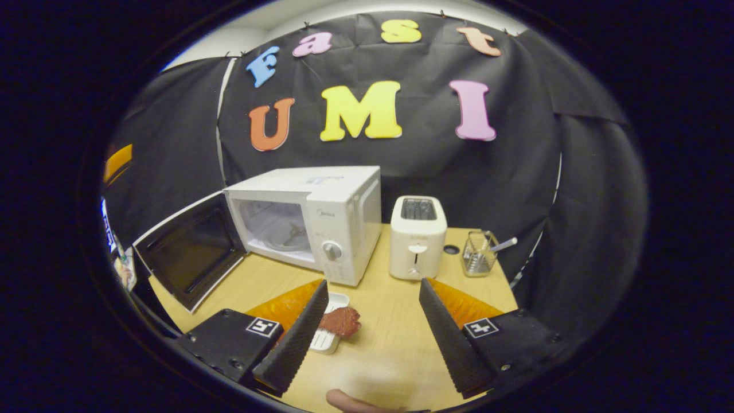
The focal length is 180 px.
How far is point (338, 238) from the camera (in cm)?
33.5
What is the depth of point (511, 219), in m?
0.64
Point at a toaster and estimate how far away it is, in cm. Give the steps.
Pixel: (417, 238)
Endpoints: (390, 237), (445, 239)
Size in the image = sqrt((445 - 390)^2 + (239 - 237)^2) = 55 px
Real size: about 11.7 cm
Distance from the camera = focal length * real size / size in the image = 180 * 11.7 / 55 = 38.3 cm
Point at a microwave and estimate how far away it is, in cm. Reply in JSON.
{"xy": [321, 220], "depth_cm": 32.6}
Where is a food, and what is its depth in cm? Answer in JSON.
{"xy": [341, 320], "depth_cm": 22.7}
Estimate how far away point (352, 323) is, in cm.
22.2
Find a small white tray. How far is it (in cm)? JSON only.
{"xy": [327, 338], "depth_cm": 23.4}
